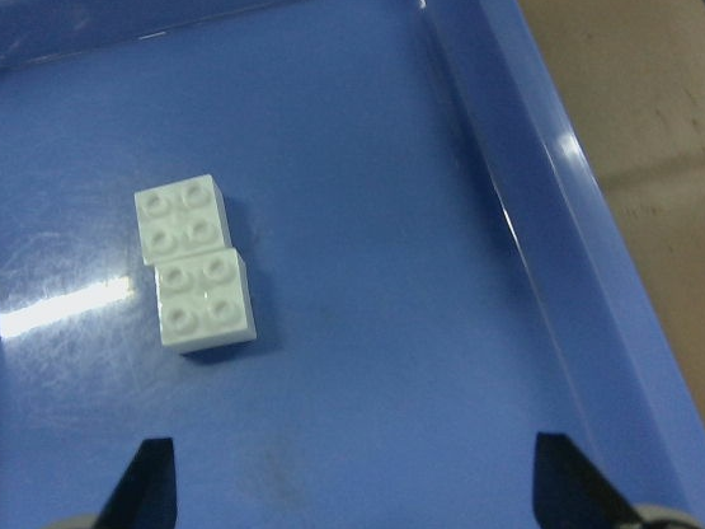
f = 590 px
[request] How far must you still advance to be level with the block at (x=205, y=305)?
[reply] approx. 2.4in
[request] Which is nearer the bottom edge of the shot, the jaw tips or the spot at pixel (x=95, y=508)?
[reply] the spot at pixel (x=95, y=508)
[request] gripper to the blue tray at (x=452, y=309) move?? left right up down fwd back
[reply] 1.7in to the right, 0.9in up and 2.8in forward
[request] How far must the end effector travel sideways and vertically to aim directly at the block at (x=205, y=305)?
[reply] 2.0in to the left and 1.1in up
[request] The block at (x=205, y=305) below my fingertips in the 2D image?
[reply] no
